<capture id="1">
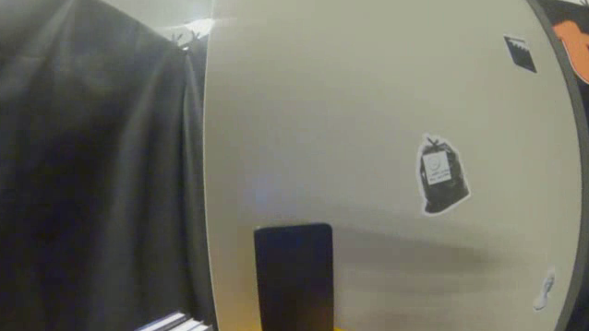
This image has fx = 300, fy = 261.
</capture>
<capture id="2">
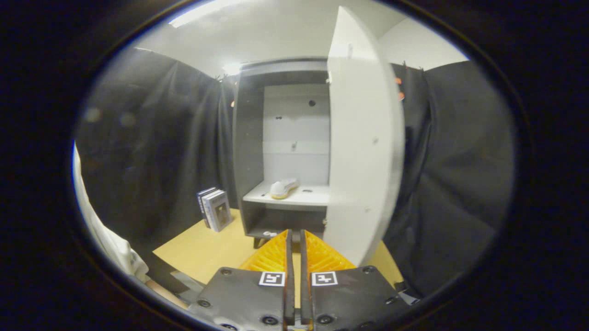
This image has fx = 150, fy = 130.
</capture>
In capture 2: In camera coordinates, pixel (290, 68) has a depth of 16.8 inches.
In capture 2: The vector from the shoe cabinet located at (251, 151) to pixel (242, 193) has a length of 8.2 inches.
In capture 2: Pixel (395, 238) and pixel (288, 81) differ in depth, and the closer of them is pixel (288, 81).
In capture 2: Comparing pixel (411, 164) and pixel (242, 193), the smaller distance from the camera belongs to pixel (242, 193).
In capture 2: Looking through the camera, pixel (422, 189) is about 30.8 inches away.
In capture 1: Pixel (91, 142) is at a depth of 27.5 inches.
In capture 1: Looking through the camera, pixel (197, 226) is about 34.0 inches away.
